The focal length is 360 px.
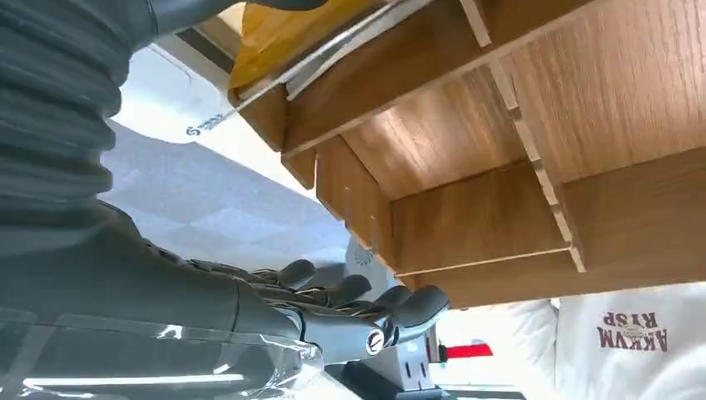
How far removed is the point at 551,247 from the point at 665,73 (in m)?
0.092

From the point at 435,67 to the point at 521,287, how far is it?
0.467ft

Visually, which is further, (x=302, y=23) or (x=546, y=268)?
(x=546, y=268)

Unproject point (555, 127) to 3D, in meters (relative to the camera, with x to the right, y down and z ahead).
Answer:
(0.107, -0.039, 0.189)

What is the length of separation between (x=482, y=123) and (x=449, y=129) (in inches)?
0.70

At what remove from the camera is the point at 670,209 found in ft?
0.581

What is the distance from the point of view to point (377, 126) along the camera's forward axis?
0.709 feet

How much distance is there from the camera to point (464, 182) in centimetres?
22.9

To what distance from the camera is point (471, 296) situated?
0.230 m

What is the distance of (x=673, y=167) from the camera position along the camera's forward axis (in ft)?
0.600

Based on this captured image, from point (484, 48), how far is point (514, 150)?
9.8 centimetres

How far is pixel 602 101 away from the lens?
17.3cm

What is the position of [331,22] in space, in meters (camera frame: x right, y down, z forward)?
(-0.008, -0.065, 0.131)

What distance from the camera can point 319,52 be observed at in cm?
13.4

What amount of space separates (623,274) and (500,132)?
95 mm

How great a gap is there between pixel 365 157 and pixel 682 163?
169mm

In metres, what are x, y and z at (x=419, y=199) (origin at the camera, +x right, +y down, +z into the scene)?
(0.045, -0.002, 0.246)

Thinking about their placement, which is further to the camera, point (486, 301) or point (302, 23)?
point (486, 301)

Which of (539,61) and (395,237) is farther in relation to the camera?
(395,237)

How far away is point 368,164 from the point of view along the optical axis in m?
0.240

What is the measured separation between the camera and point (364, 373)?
1.224m
